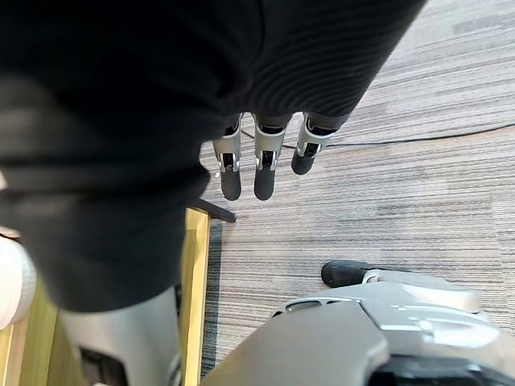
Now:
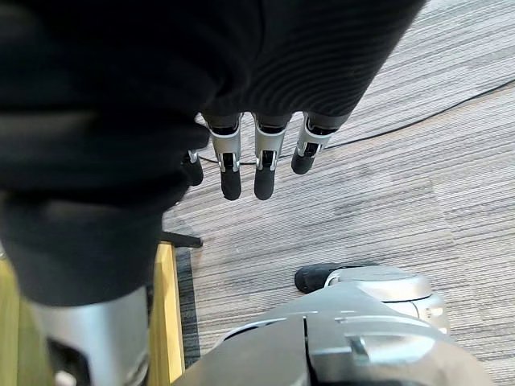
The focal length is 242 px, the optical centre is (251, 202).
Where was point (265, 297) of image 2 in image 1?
[289, 282]
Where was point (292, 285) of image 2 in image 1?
[318, 276]
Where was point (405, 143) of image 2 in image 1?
[471, 151]
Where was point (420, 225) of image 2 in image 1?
[468, 241]
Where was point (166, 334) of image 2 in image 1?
[191, 296]
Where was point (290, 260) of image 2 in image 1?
[320, 252]
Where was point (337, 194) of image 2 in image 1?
[384, 193]
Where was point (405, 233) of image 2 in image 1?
[450, 246]
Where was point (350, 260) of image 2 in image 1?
[384, 264]
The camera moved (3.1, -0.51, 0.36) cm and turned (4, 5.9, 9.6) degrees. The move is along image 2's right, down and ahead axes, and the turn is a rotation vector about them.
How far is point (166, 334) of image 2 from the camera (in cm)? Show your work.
In image 1: (191, 296)
Lens distortion: small
Corrected for the turn = (191, 296) rotated by (-4, -5.9, -9.6) degrees = (181, 331)
Parallax in x = 181 - 166 = 15 px
Pixels from centre = 181 - 251 = -70 px
Depth = (focal length * move right - pixels from centre * move ahead) / parallax = (242 * 3.1 - (-70) * 0.36) / 15 = (750.2 - (-25.2)) / 15 = 775.4 / 15 = 51.7 cm
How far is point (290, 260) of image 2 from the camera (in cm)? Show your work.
In image 1: (320, 252)
Lens distortion: small
Corrected for the turn = (320, 252) rotated by (-4, -5.9, -9.6) degrees = (303, 258)
Parallax in x = 303 - 290 = 13 px
Pixels from centre = 303 - 251 = 52 px
Depth = (focal length * move right - pixels from centre * move ahead) / parallax = (242 * 3.1 - 52 * 0.36) / 13 = (750.2 - 18.72) / 13 = 731.48 / 13 = 56.3 cm
